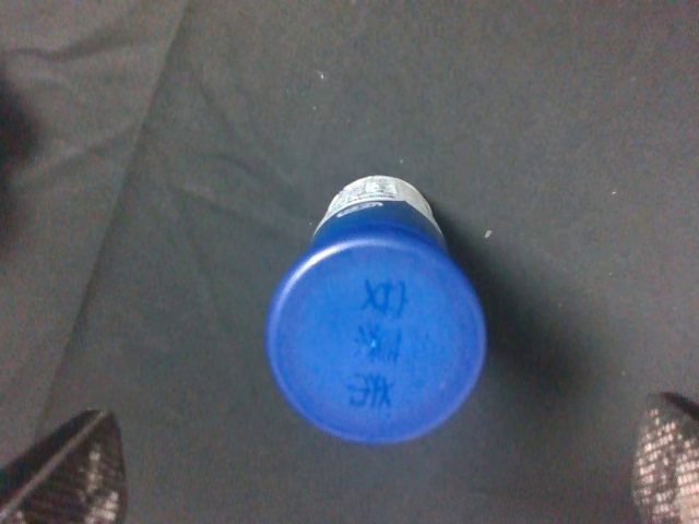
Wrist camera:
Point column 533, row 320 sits 326 mm from the camera.
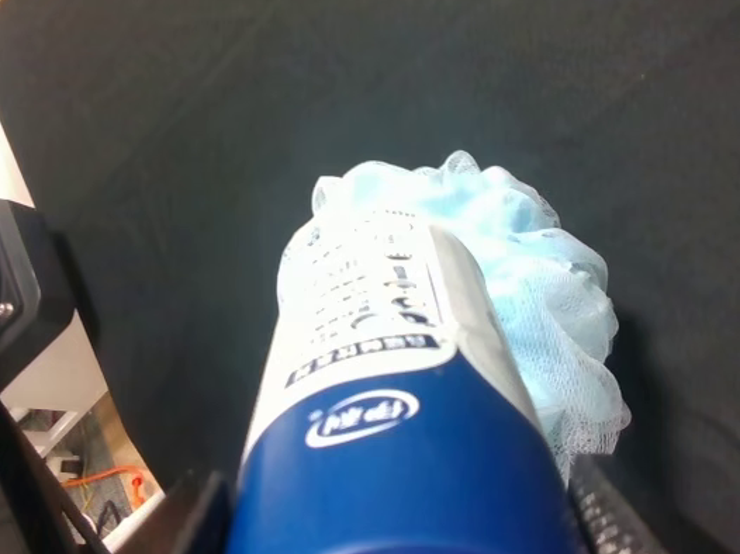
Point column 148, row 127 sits 486 mm from the camera.
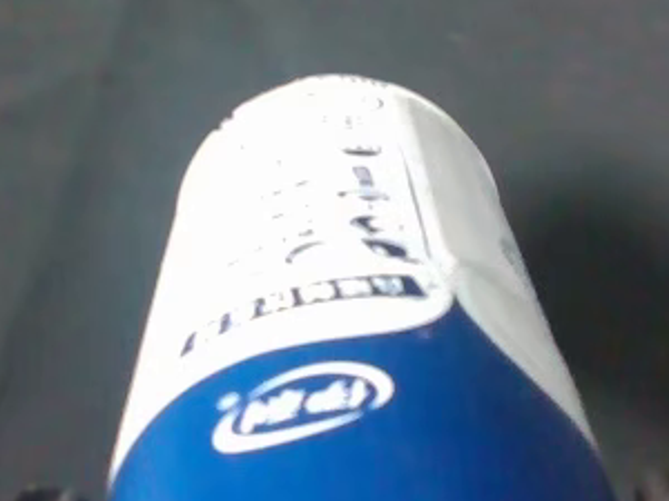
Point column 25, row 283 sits 324 mm from the camera.
